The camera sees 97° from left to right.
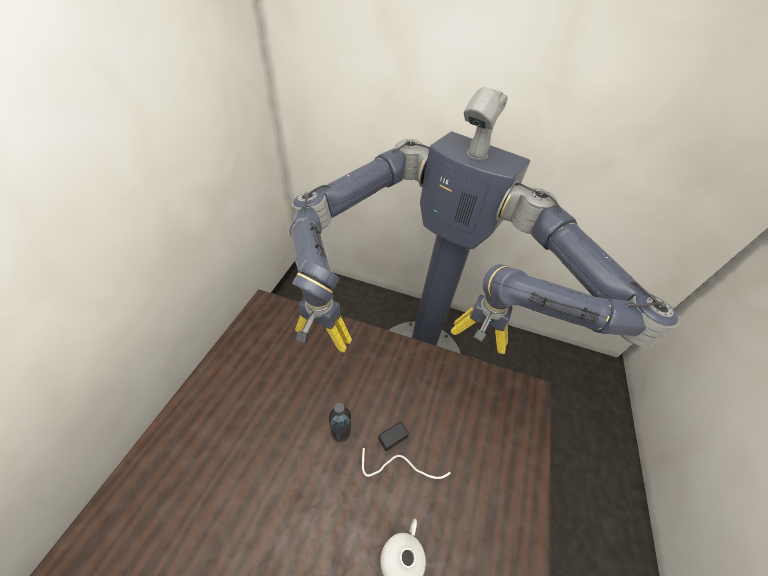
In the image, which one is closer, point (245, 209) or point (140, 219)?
point (140, 219)

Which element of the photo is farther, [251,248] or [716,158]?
[251,248]

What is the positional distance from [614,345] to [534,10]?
6.353ft

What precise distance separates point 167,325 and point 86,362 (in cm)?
34.1

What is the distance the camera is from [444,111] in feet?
5.013

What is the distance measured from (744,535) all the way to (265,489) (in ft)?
5.529

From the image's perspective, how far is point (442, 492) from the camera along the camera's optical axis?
1.007 m

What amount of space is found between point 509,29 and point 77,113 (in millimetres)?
1443

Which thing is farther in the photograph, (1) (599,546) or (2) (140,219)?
(1) (599,546)

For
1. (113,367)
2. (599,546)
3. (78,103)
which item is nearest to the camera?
(78,103)

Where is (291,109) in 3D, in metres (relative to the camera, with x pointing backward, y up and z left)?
(-1.759, 0.930, 0.482)

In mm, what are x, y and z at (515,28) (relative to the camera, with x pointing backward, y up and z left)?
(-1249, 960, -486)

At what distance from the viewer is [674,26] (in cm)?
111.8

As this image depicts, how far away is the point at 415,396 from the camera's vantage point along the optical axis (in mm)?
1200

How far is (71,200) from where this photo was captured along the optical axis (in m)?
0.998

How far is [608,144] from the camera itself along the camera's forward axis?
1414 mm

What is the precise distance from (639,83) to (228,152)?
169.5cm

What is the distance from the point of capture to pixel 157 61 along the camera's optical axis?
1.124 m

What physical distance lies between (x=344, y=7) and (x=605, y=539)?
2616 mm

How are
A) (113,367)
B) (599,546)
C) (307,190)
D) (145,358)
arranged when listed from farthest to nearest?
1. (307,190)
2. (599,546)
3. (145,358)
4. (113,367)

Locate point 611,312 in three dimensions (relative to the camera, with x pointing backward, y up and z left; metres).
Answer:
(-0.764, -0.055, -0.515)

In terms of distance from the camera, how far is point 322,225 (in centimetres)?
102.3

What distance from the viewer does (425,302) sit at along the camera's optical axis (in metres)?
1.633
